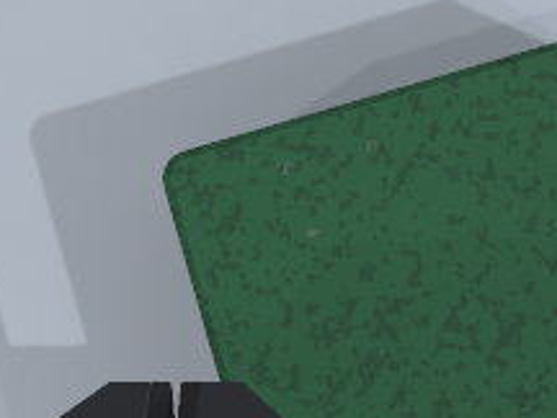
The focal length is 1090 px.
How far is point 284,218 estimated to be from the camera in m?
0.126

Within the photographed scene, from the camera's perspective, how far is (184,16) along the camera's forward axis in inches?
6.46

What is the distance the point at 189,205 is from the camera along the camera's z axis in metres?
0.126

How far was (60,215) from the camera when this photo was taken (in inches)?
6.37

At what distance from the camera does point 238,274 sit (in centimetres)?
12.6

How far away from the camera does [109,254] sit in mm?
162

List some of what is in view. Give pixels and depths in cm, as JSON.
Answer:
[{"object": "sponge", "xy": [555, 362], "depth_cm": 12.5}]
